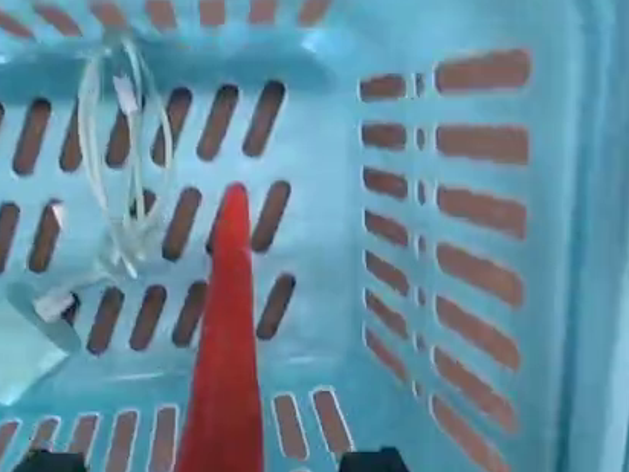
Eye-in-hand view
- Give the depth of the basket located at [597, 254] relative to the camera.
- 13.9 cm
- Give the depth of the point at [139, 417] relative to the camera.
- 28.4 cm
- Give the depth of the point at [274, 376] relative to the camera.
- 30.4 cm
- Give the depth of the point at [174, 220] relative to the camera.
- 28.5 cm
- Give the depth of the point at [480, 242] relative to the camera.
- 18.8 cm
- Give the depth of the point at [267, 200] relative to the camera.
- 29.0 cm
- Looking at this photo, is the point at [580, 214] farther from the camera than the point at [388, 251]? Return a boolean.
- false
